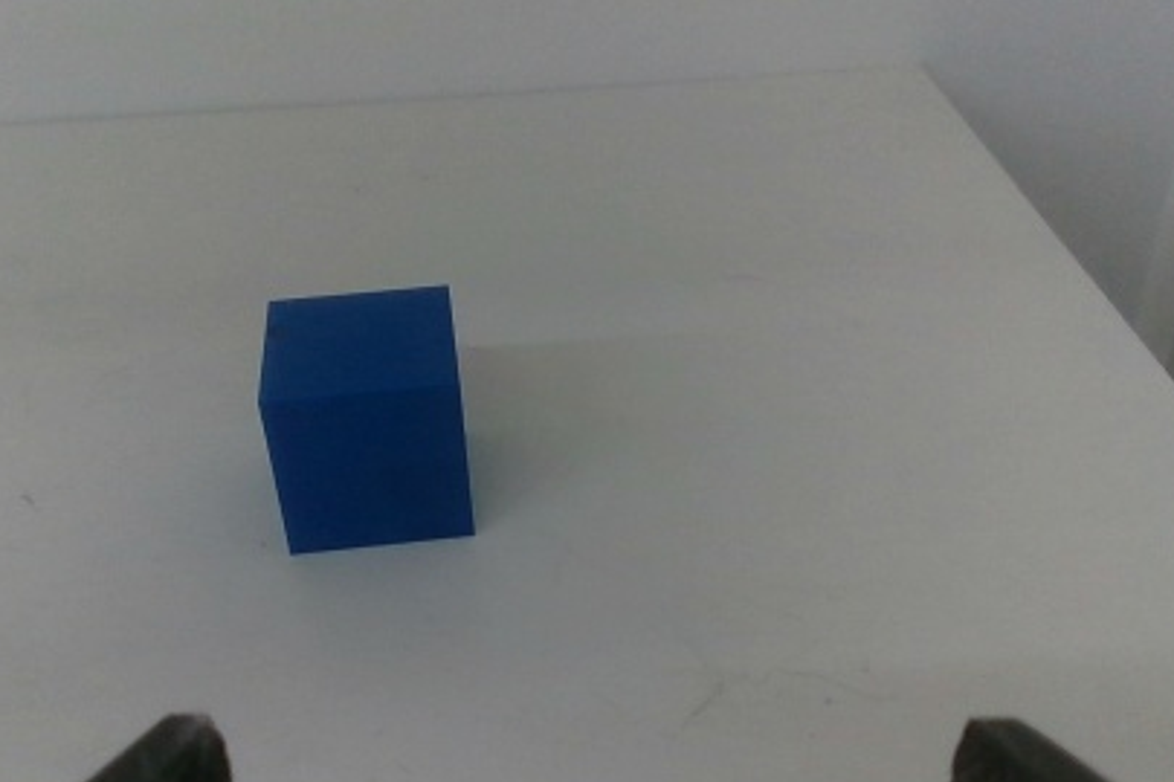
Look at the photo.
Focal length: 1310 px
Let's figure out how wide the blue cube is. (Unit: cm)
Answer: 5.0cm
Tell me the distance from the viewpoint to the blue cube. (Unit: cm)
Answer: 32.9cm
